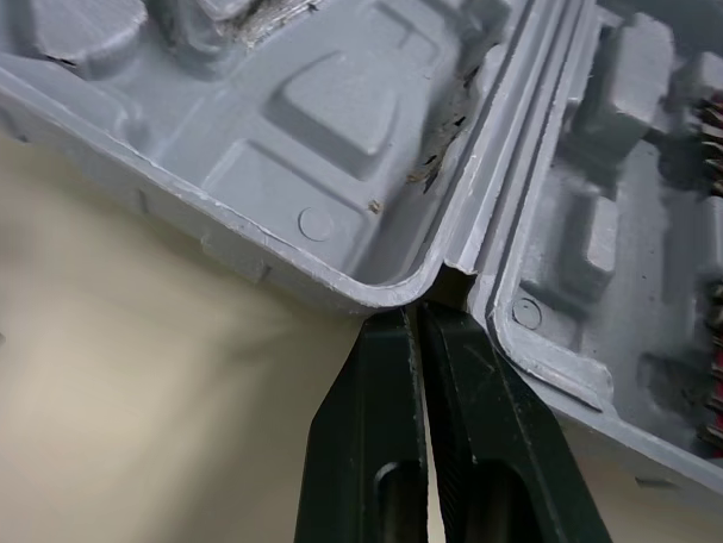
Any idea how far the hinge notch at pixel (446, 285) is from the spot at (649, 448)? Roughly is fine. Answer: About 4 centimetres, straight-line.
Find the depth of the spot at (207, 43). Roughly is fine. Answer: 10 centimetres from the camera.
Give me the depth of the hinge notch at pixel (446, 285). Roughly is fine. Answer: Looks like 9 centimetres.
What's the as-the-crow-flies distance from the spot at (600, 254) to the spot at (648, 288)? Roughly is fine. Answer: Looks like 2 centimetres.
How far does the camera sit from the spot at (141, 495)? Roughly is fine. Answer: Estimated at 9 centimetres.
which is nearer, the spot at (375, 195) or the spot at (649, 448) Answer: The spot at (649, 448) sits closer.
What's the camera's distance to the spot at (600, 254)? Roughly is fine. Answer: That's 12 centimetres.
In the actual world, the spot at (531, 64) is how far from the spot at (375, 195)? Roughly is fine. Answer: My estimate is 6 centimetres.
